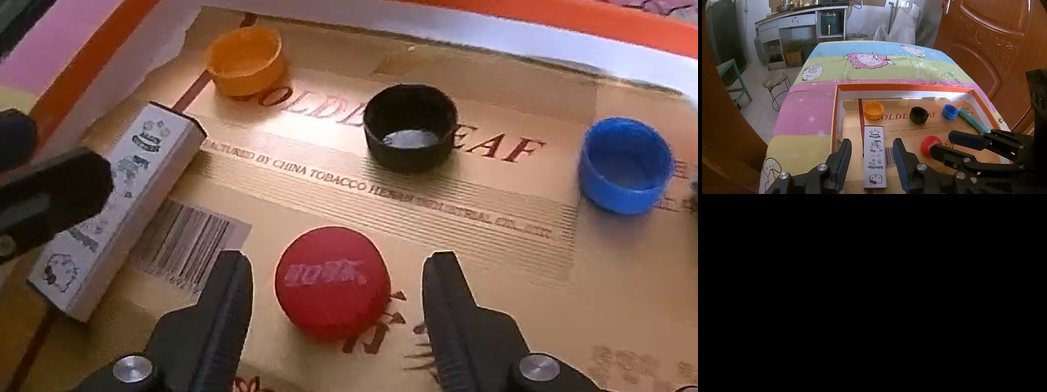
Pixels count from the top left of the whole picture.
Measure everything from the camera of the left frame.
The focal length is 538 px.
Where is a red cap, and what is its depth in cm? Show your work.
Location: (330, 283)
Endpoints: (300, 236), (365, 330)
Size in the image = sqrt((365 - 300)^2 + (330 - 236)^2) = 114 px
True size ≈ 3.0 cm
Depth = focal length * true size / size in the image = 538 * 3.0 / 114 = 14.2 cm
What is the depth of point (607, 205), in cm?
14.3
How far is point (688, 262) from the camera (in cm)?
12.9
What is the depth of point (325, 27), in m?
0.22
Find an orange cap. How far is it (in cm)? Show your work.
Location: (243, 59)
Endpoints: (211, 76), (282, 46)
Size in the image = sqrt((282 - 211)^2 + (76 - 46)^2) = 77 px
True size ≈ 2.9 cm
Depth = focal length * true size / size in the image = 538 * 2.9 / 77 = 20.3 cm
